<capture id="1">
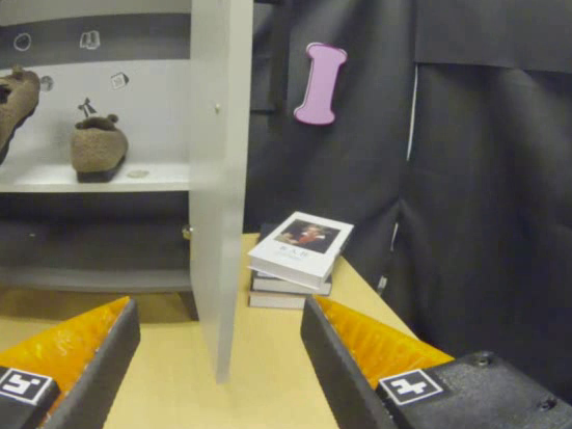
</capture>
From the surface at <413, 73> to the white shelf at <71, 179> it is 1.10 m.
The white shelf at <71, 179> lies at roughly 0.42 m from the camera.
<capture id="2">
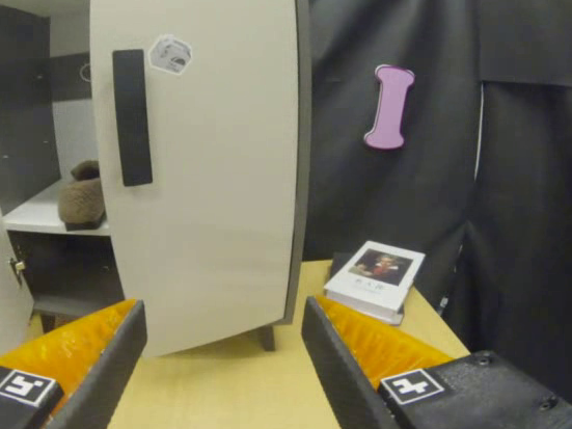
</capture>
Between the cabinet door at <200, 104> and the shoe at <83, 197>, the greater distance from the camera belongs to the shoe.
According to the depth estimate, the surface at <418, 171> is 1.03 m from the camera.
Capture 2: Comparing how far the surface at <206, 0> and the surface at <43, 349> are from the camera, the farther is the surface at <206, 0>.
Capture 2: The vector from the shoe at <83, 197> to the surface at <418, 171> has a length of 0.97 m.
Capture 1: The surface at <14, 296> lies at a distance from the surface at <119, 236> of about 0.30 m.
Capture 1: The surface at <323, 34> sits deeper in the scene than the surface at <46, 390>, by 0.85 m.
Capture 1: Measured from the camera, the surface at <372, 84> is 1.00 m away.
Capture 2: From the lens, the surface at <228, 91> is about 0.35 m away.
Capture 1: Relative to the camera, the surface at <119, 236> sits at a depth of 0.62 m.
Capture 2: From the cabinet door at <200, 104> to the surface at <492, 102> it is 1.01 m.
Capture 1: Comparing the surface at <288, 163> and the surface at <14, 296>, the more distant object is the surface at <288, 163>.
